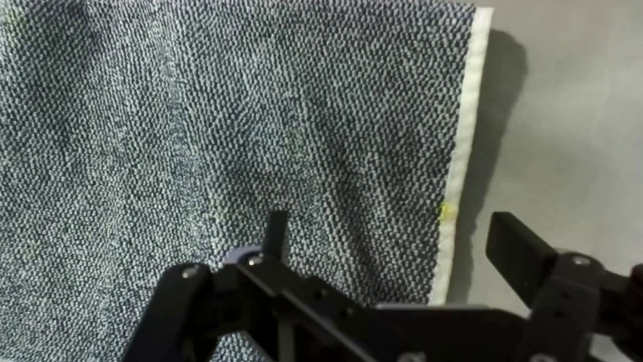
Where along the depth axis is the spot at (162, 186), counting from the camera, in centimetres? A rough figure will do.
22 cm

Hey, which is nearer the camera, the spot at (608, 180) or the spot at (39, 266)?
The spot at (608, 180)

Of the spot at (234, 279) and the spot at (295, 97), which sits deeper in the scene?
The spot at (295, 97)

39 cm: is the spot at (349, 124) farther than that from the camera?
No

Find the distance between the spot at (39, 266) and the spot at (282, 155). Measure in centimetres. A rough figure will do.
17 cm

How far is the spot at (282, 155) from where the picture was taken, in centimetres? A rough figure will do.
21 cm

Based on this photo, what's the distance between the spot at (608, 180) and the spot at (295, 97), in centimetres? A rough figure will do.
16 cm

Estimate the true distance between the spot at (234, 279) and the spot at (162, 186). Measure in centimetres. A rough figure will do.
13 cm

